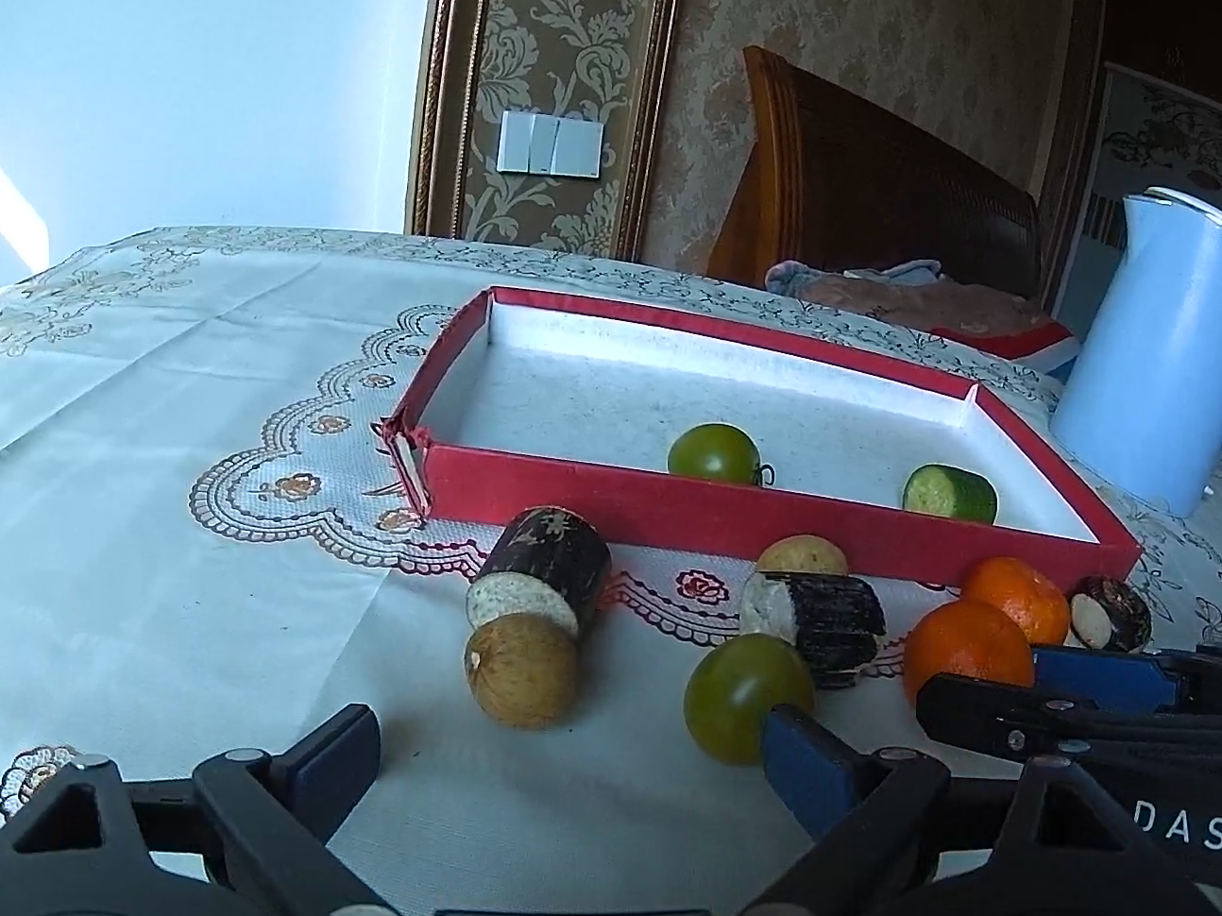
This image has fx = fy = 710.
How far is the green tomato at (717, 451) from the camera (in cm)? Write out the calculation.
True size ~ 3.4 cm
Opposite edges: (672, 445), (760, 458)
Apparent size = sqrt((760 - 672)**2 + (458 - 445)**2) = 89 px
Depth = focal length * true size / apparent size = 710 * 3.4 / 89 = 27.1 cm
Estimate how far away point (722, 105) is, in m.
1.10
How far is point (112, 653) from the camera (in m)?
0.17
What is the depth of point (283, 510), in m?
0.24
